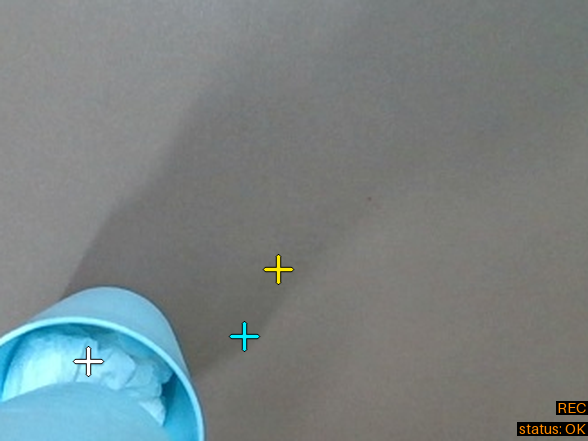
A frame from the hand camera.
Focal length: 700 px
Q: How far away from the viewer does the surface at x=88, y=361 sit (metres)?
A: 0.19 m
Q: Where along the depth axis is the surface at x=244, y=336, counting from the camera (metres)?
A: 0.28 m
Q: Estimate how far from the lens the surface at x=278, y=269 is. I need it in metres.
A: 0.28 m
